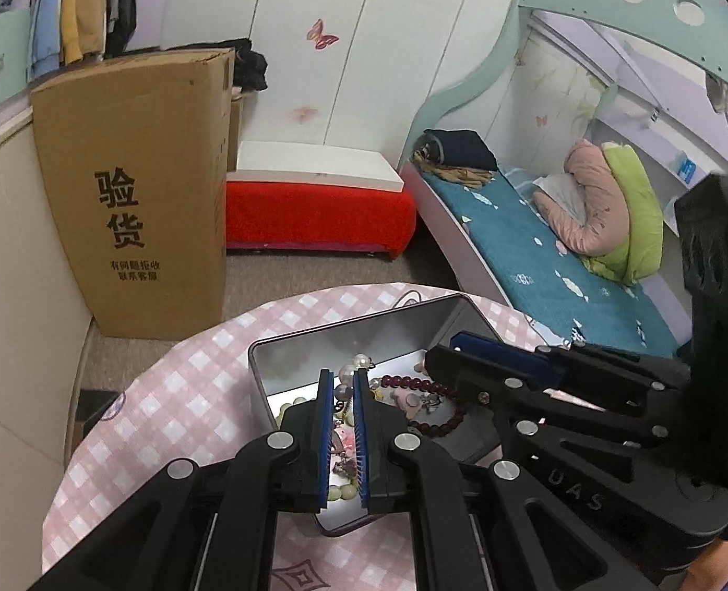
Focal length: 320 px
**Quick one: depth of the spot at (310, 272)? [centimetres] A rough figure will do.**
131 cm

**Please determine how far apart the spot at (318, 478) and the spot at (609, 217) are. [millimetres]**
1487 mm

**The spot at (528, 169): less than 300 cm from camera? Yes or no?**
yes

